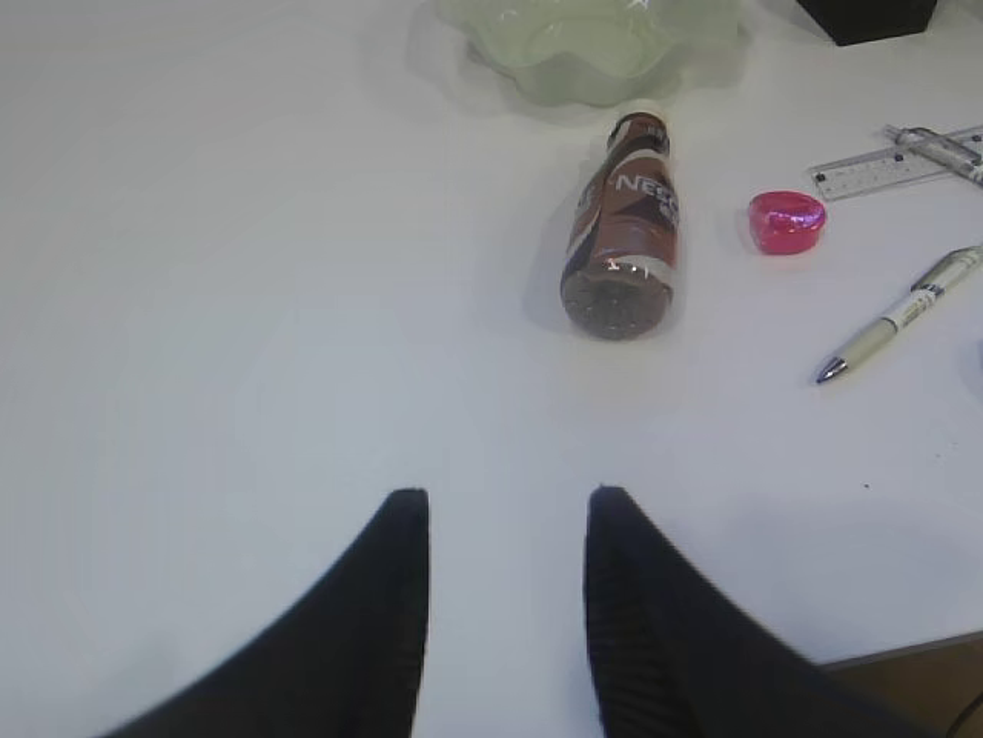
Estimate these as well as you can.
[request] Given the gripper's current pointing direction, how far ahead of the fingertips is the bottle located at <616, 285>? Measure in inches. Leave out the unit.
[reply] 10
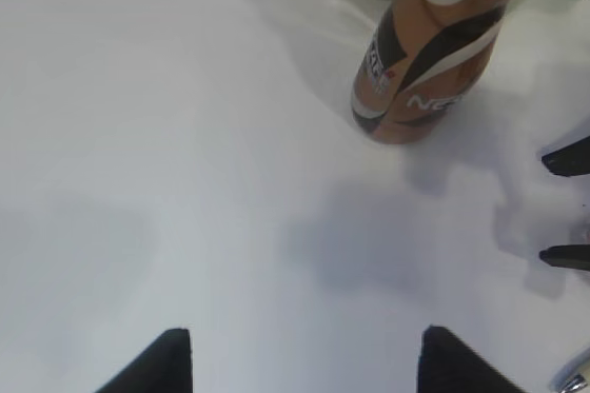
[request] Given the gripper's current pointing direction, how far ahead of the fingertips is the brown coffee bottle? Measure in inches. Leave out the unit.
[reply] 6
